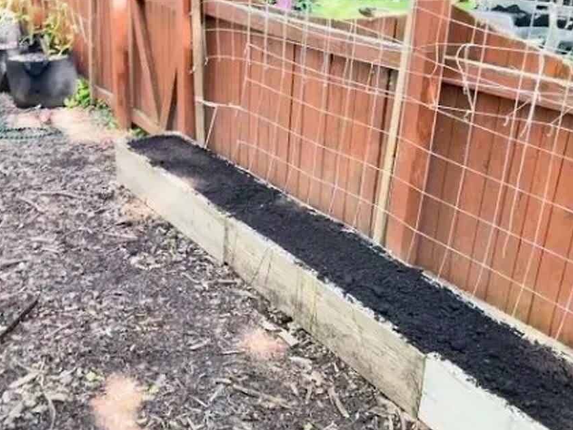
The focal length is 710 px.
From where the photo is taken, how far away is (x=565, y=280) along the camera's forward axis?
2.81m

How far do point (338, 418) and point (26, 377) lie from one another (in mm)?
1317

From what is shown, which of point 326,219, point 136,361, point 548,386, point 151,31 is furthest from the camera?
point 151,31

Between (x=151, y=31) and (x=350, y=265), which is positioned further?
(x=151, y=31)

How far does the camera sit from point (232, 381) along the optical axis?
3.02 meters

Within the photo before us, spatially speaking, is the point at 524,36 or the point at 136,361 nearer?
the point at 136,361

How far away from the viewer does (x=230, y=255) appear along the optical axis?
3.88 metres

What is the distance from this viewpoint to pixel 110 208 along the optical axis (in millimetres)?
4656

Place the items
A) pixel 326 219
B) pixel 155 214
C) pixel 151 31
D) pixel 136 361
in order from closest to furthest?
pixel 136 361, pixel 326 219, pixel 155 214, pixel 151 31

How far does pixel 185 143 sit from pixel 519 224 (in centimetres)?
274

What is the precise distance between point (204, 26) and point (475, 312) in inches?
107

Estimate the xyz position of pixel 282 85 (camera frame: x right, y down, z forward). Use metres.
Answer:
(-0.02, -0.75, 4.12)

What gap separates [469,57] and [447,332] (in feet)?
3.73

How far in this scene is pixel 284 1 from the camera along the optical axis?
4.90 meters

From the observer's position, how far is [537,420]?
2.41 meters

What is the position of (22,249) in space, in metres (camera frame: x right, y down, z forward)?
(-1.52, 0.20, 4.10)

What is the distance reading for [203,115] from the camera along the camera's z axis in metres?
4.95

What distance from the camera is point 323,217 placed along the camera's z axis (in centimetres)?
387

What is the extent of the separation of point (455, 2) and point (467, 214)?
0.92 meters

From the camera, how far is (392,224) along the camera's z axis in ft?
11.3

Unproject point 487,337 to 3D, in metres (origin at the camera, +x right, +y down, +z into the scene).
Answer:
(0.81, 0.49, 2.84)

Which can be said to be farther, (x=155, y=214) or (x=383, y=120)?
(x=155, y=214)

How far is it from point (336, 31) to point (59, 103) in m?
4.12
